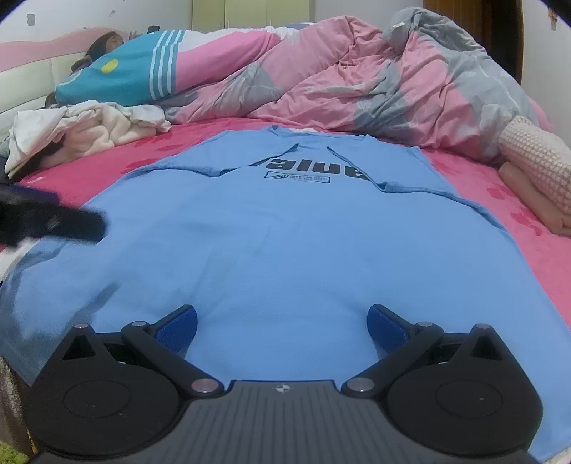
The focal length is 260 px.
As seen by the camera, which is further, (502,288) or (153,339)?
(502,288)

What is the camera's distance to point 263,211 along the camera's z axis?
245mm

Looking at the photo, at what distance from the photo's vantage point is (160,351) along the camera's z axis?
0.071 metres

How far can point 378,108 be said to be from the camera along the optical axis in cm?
49.3

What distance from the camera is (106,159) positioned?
1.407 feet

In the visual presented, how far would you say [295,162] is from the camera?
0.372 m

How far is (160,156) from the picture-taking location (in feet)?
1.369

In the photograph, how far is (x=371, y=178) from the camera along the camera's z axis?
0.325 metres

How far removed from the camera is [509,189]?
1.256 ft

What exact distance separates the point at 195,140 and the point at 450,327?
54.1cm

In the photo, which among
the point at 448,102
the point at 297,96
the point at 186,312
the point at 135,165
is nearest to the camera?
the point at 186,312

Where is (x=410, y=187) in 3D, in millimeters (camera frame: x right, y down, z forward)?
(158, -71, 302)

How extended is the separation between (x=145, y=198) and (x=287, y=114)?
454mm

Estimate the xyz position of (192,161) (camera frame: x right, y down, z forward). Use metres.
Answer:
(-0.137, -0.125, 0.371)

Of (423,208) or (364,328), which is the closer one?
(364,328)

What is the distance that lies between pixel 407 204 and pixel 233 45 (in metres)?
0.704

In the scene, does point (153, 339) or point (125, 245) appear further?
point (125, 245)

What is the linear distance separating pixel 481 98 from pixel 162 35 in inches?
37.40

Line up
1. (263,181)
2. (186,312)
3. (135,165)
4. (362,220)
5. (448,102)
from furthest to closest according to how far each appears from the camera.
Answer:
(448,102)
(135,165)
(263,181)
(362,220)
(186,312)

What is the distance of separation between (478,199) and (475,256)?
0.192 meters

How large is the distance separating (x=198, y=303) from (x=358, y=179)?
251 mm

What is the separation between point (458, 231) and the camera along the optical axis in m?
0.231

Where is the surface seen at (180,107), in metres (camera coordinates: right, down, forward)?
(-0.290, -0.385, 0.636)
